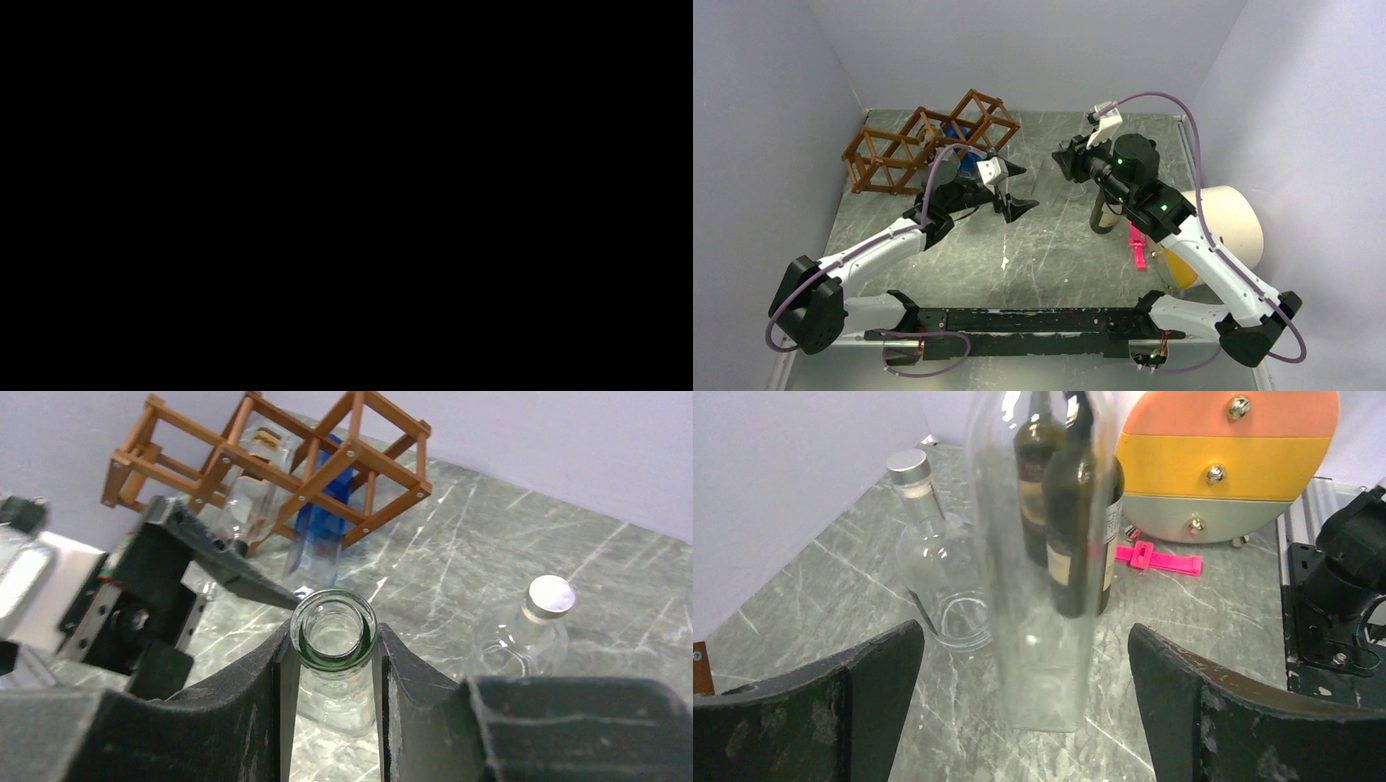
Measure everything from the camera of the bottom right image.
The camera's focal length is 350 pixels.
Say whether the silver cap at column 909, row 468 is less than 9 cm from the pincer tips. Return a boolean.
False
